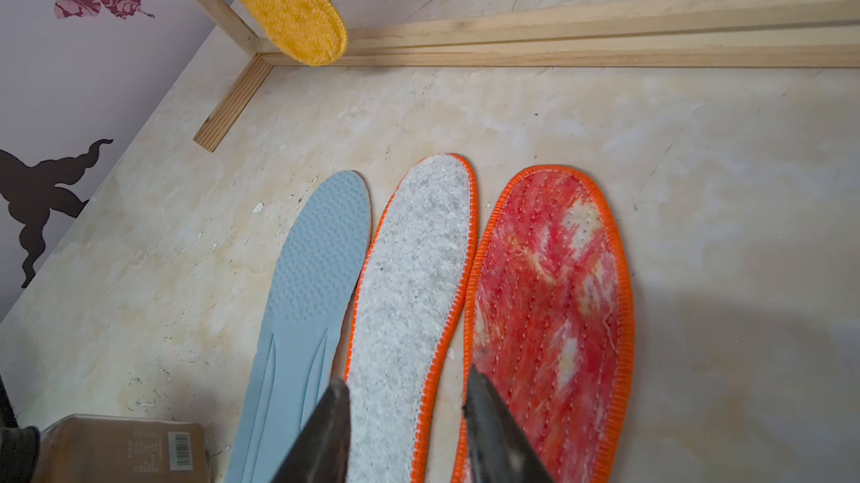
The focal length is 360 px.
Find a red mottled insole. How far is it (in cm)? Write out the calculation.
Position in the image: (549, 298)
Opposite edges: (465, 341), (632, 344)
Apparent size = √((632 − 465)² + (344 − 341)²) = 167 px
Real size ≈ 7.3 cm
Depth = focal length × real size / apparent size = 360 × 7.3 / 167 = 15.7 cm
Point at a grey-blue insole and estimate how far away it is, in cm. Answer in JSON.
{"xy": [324, 248], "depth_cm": 26.7}
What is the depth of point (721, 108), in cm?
18.3
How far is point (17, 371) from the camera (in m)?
0.418
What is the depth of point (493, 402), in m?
0.082
